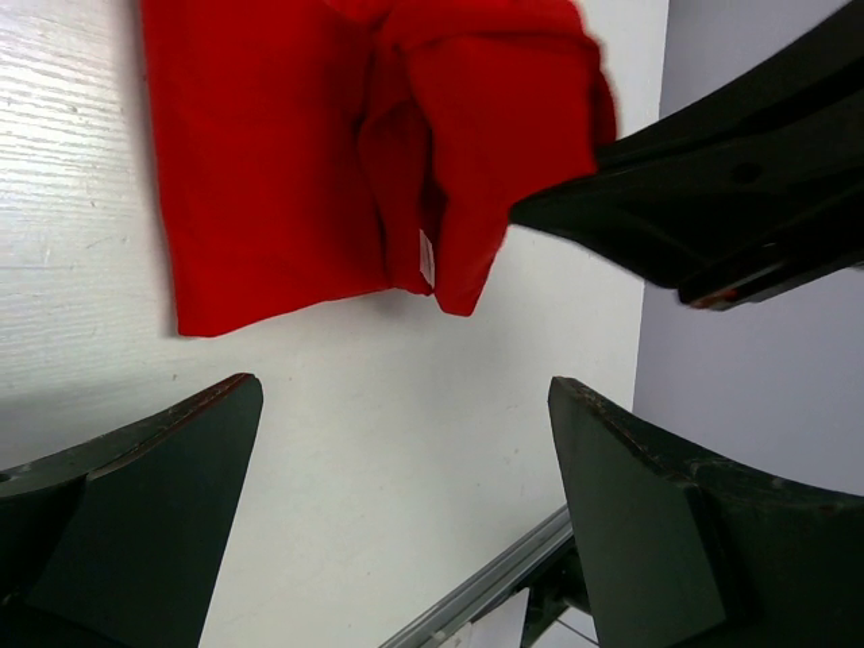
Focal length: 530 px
| the cloth at (x=348, y=145) L/R | left |
